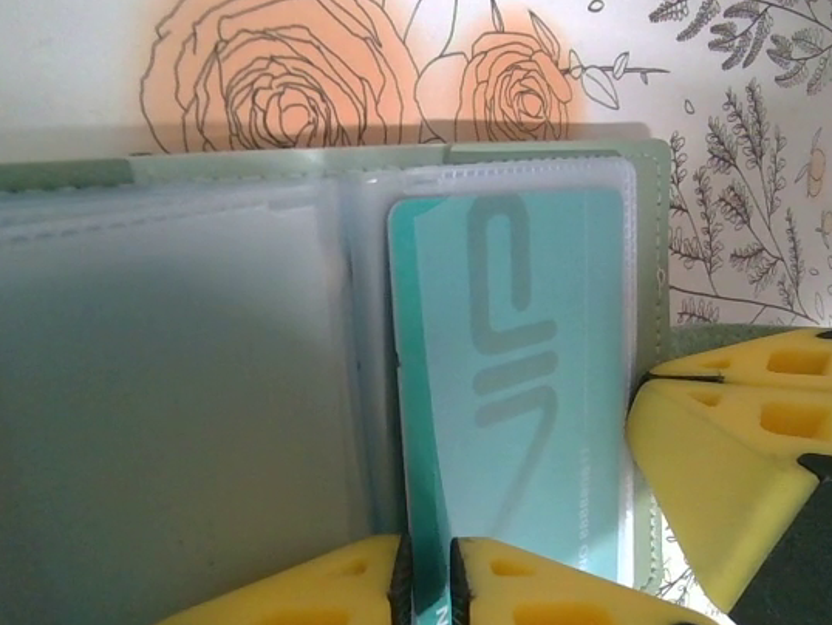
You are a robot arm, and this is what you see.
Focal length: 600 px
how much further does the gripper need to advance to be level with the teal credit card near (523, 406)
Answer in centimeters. Close to 2.1 cm.
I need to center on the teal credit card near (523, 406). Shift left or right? Easy: right.
